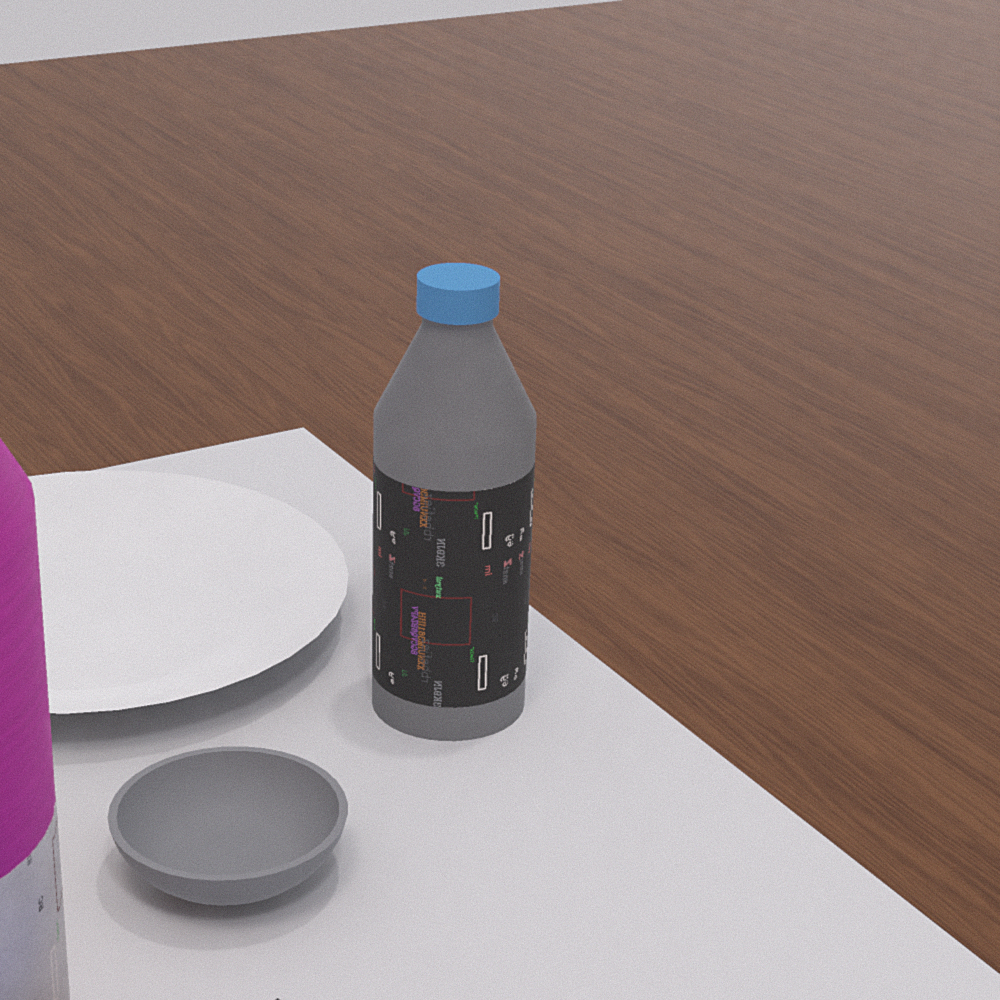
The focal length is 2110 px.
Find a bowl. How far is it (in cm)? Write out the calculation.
Position in the image: (228, 823)
Endpoints: (109, 825), (344, 825)
Apparent size = 344 - 109 = 235 px
True size ≈ 7.9 cm
Depth = focal length * true size / apparent size = 2110 * 7.9 / 235 = 70.9 cm
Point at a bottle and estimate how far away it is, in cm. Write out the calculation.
Position in the image: (452, 519)
Endpoints: (443, 740), (461, 263)
Apparent size = sqrt((461 - 443)^2 + (740 - 263)^2) = 477 px
True size ≈ 18.3 cm
Depth = focal length * true size / apparent size = 2110 * 18.3 / 477 = 80.9 cm
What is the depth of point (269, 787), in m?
0.752
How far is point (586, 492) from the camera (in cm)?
299.7
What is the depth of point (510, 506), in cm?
77.6
